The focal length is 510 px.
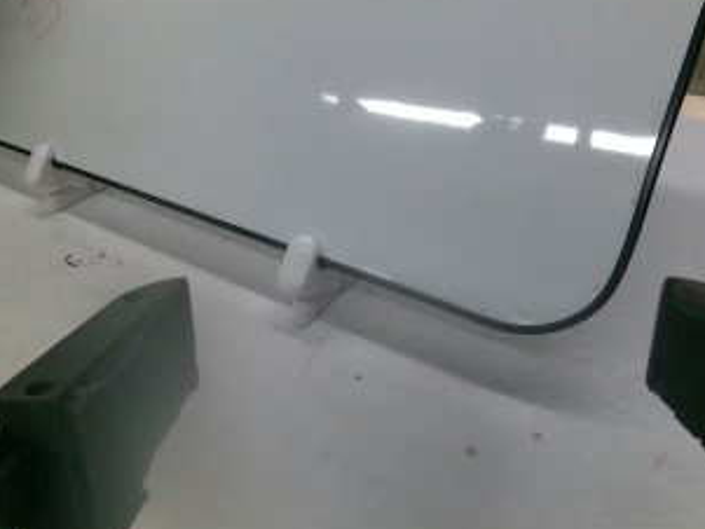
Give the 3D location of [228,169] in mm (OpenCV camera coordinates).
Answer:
(-51, -39, 212)

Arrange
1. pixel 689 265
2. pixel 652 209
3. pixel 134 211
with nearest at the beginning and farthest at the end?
1. pixel 689 265
2. pixel 652 209
3. pixel 134 211

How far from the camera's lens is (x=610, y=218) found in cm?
14.8

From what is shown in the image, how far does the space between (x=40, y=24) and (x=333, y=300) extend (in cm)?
22.5

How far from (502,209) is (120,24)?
20.7cm

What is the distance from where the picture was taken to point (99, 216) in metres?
0.273

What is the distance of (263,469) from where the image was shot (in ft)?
0.518

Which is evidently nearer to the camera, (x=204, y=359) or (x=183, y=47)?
(x=204, y=359)

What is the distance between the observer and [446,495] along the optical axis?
5.79 inches

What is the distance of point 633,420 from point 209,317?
0.160 metres

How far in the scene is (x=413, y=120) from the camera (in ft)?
0.580

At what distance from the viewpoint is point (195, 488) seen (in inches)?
6.09

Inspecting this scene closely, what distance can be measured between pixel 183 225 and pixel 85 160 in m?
0.056

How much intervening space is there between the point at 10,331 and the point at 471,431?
185mm

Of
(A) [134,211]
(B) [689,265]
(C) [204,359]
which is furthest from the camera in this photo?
(A) [134,211]

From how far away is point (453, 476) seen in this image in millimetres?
151

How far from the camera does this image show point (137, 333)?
7.5 cm

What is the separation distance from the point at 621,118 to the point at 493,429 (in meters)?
0.104

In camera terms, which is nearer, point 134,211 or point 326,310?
point 326,310

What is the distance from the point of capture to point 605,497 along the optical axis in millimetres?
143

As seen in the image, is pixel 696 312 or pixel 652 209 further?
pixel 652 209

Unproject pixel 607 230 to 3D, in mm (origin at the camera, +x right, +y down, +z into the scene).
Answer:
(76, -10, 149)

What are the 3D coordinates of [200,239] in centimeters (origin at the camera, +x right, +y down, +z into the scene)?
(-7.4, -1.2, 25.1)
